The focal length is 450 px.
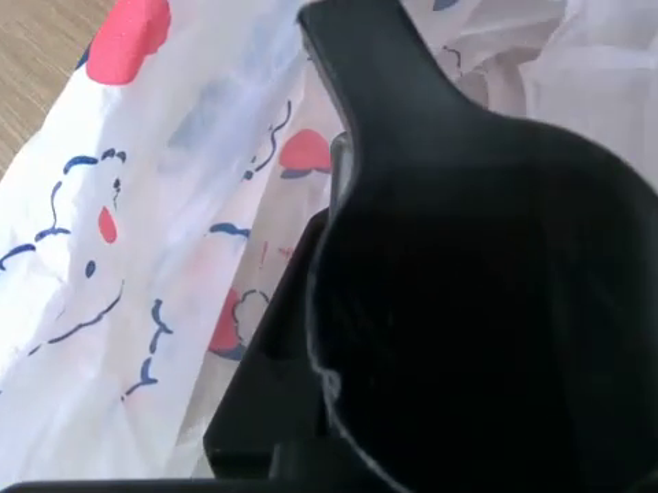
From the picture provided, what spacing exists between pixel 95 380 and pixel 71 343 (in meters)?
0.020

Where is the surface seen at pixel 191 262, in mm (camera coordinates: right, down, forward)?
(-55, 6, 187)

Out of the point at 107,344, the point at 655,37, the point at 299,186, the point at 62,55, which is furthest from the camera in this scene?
the point at 62,55

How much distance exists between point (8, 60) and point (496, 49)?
289 mm

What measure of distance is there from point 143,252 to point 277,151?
0.069 meters

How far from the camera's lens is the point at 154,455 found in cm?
19.4

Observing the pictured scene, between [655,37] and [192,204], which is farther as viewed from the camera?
[192,204]

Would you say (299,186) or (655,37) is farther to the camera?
(299,186)

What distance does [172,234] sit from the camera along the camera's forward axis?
172 millimetres

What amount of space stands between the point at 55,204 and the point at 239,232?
82 mm

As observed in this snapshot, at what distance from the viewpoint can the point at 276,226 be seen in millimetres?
211

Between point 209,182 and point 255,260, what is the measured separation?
0.156 ft

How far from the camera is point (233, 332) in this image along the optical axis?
21.0 centimetres

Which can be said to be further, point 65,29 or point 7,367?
point 65,29

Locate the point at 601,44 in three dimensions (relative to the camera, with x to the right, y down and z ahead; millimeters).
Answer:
(91, -68, 141)

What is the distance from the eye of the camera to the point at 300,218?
210 millimetres

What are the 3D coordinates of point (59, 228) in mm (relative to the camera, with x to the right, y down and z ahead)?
(-69, -5, 121)

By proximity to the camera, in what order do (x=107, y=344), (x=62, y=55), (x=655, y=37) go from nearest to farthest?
(x=655, y=37) → (x=107, y=344) → (x=62, y=55)

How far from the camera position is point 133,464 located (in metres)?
0.188

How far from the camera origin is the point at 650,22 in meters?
0.122

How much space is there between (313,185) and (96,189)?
10.3cm

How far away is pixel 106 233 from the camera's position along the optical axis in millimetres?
138

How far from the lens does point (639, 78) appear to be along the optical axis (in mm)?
129
